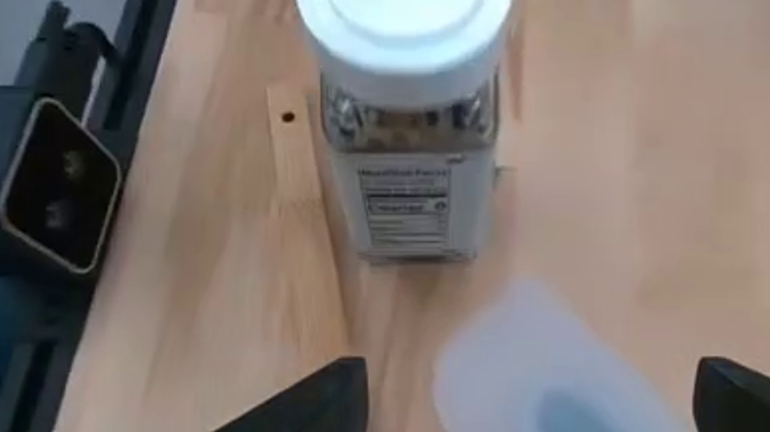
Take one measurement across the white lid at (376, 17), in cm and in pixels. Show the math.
True span ≈ 4.0 cm
Edge pixels: (303, 17), (506, 17)
Span in pixels = 506 − 303 = 203 px
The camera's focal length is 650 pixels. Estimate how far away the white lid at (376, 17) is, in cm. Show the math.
Distance from the camera = focal length × true span ÷ span in pixels = 650 × 4.0 ÷ 203 = 12.8 cm
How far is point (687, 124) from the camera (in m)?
0.249
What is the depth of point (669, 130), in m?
0.248
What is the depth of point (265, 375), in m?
0.207
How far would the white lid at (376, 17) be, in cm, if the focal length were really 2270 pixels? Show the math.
Distance from the camera = focal length × true span ÷ span in pixels = 2270 × 4.0 ÷ 203 = 44.7 cm
